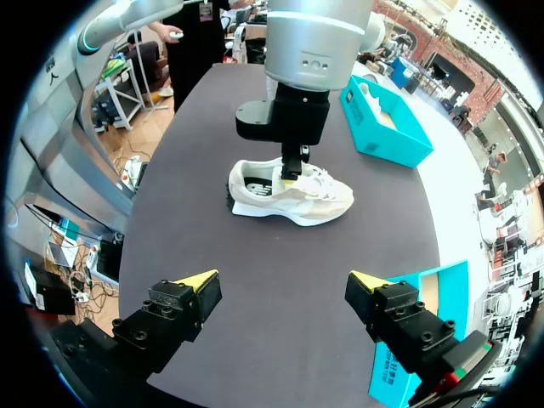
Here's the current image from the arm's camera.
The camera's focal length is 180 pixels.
the spot at pixel [331, 359] depth (from camera)	29.2 cm.
which nearer the spot at pixel [180, 138] vs the spot at pixel [266, 70]	The spot at pixel [266, 70].
the spot at pixel [345, 140] depth (from camera)	55.9 cm.
nearer of the spot at pixel [179, 162] and the spot at pixel [234, 282]	The spot at pixel [234, 282].
the spot at pixel [406, 99] observed depth	288.7 cm.
